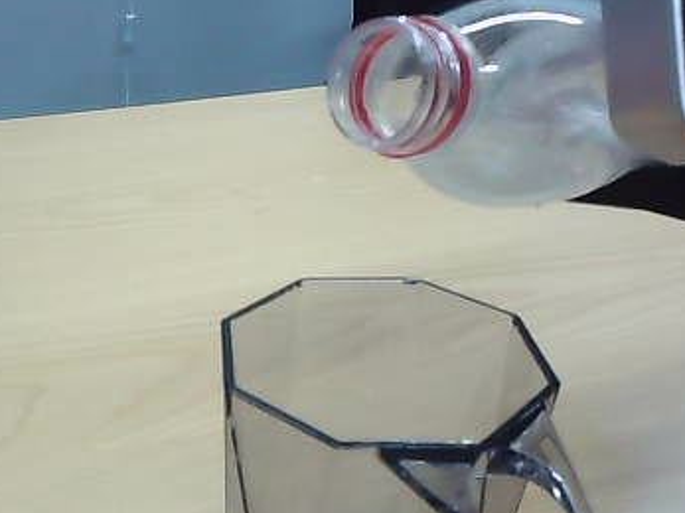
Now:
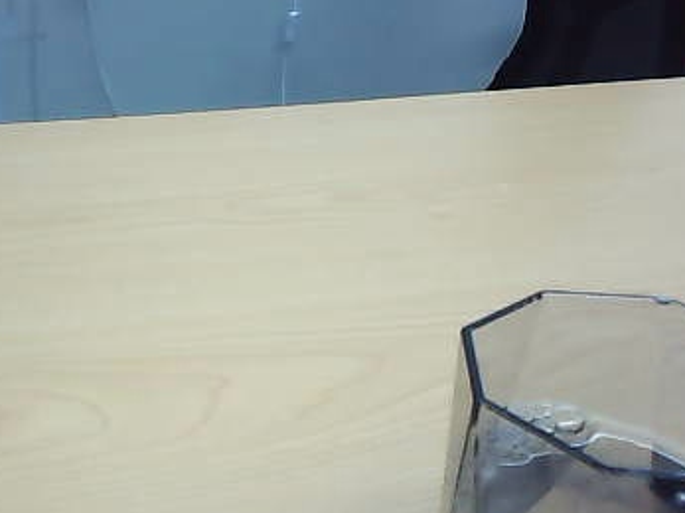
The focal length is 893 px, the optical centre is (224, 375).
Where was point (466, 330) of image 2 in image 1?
[226, 322]
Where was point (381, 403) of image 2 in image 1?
[196, 398]
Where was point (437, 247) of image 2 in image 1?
[253, 242]
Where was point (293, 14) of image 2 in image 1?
[130, 17]
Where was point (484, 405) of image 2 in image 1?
[235, 394]
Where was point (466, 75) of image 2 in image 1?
[296, 73]
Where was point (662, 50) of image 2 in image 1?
hidden
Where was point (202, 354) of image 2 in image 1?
[17, 364]
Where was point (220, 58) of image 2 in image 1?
[59, 63]
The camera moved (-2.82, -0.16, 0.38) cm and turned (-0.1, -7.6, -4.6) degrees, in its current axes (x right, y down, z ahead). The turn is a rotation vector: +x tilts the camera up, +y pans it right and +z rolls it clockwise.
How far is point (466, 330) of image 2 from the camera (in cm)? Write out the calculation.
Same point in image 1: (226, 322)
Lens distortion: small
Without the rotation = (226, 322) rotated by (0.1, 7.6, 4.6) degrees = (349, 325)
Parallax in x = 349 - 466 = -117 px
Pixels from centre = 349 - 224 = 125 px
Depth = (focal length * move right - pixels from centre * move ahead) / parallax = (893 * (-2.82) - 125 * 0.38) / (-117) = (-2518.26 - 47.5) / (-117) = -2565.76 / (-117) = 21.9 cm
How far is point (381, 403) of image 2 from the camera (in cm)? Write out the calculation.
Same point in image 1: (196, 398)
Lens distortion: small
Without the rotation = (196, 398) rotated by (0.1, 7.6, 4.6) degrees = (313, 399)
Parallax in x = 313 - 381 = -68 px
Pixels from centre = 313 - 224 = 89 px
Depth = (focal length * move right - pixels from centre * move ahead) / parallax = (893 * (-2.82) - 89 * 0.38) / (-68) = (-2518.26 - 33.82) / (-68) = -2552.08 / (-68) = 37.5 cm
